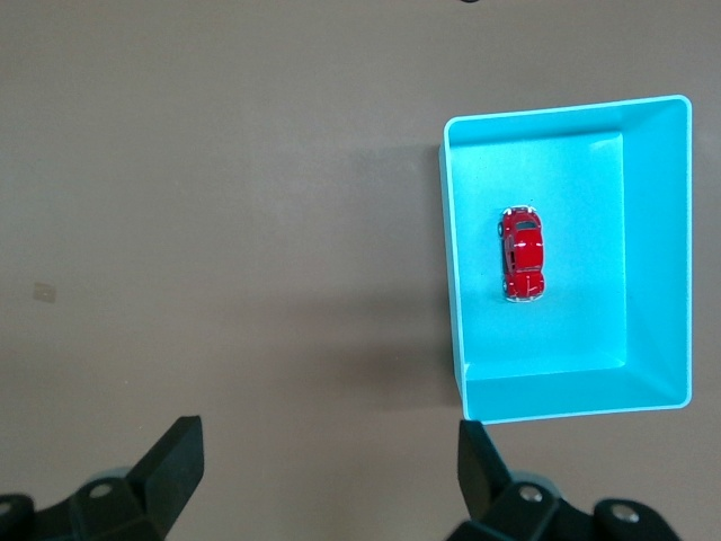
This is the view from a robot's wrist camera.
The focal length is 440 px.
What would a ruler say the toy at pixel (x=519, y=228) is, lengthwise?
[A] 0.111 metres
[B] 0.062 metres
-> A
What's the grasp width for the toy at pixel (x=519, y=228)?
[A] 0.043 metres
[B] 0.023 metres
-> A
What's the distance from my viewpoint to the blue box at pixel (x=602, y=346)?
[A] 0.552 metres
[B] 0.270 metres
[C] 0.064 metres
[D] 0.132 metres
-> A
